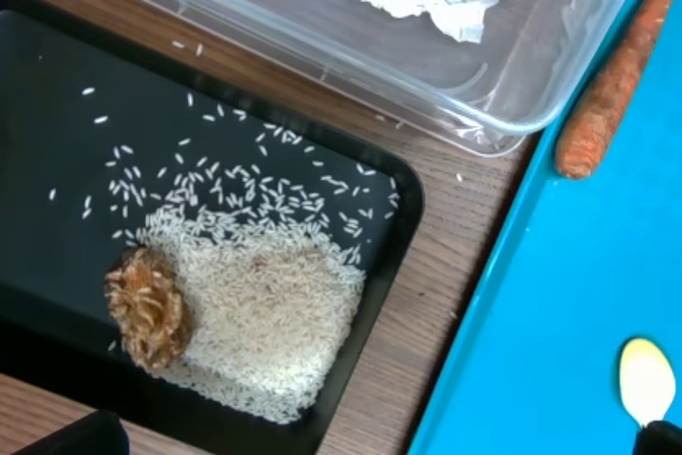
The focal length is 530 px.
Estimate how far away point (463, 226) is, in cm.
31.6
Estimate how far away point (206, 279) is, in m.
0.310
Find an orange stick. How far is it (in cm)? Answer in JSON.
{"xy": [597, 113], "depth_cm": 28.0}
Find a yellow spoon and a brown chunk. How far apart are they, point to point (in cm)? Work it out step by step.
Yellow spoon: at (648, 377), depth ≈ 32.9 cm
Brown chunk: at (143, 293), depth ≈ 29.2 cm
Difference across the image ≈ 30.2 cm
Depth difference = 32.9 − 29.2 = 3.7 cm
Distance = √(difference across the image² + depth difference²) = √(30.2² + 3.7²) = 30.4 cm
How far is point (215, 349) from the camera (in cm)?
31.7
